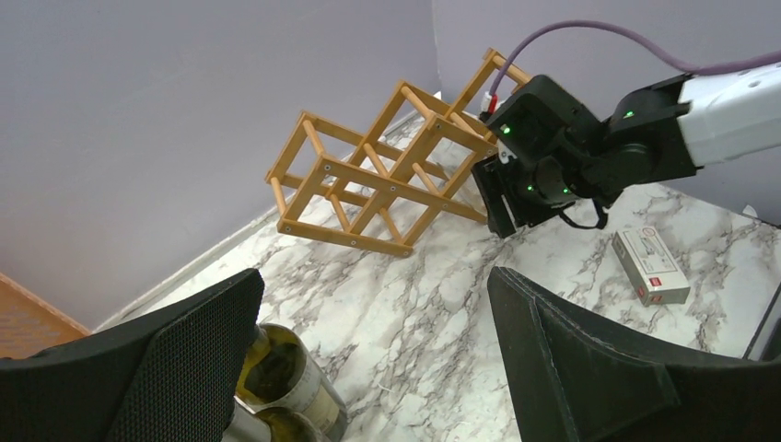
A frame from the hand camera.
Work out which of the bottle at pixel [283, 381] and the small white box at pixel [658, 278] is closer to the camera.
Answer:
the bottle
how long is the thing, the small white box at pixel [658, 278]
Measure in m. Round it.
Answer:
around 0.12 metres
